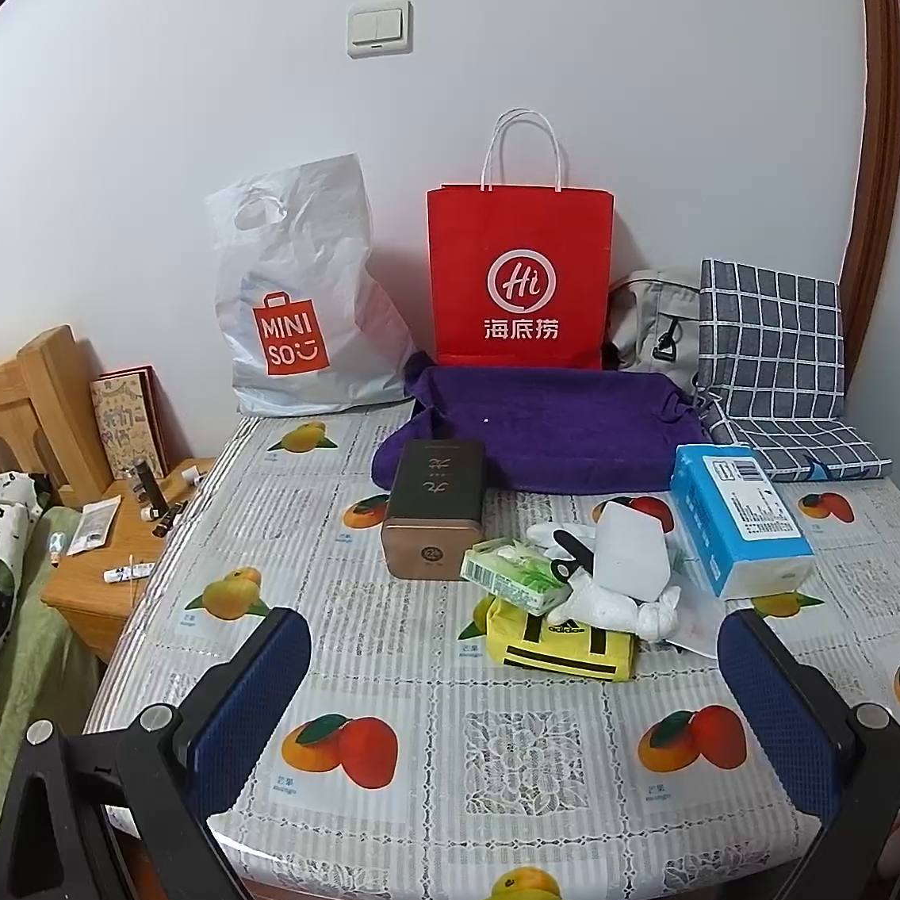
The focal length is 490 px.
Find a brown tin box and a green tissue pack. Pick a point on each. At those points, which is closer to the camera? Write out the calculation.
Brown tin box: pixel (437, 510), depth ≈ 38.5 cm
Green tissue pack: pixel (512, 573), depth ≈ 34.4 cm
Comparison: 34.4 < 38.5
Closer to the camera: green tissue pack
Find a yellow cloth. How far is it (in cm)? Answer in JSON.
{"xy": [564, 645], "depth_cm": 32.8}
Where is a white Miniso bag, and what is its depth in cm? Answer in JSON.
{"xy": [294, 296], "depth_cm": 47.8}
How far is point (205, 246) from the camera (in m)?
0.599
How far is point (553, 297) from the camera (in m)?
0.595
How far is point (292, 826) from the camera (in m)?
0.229
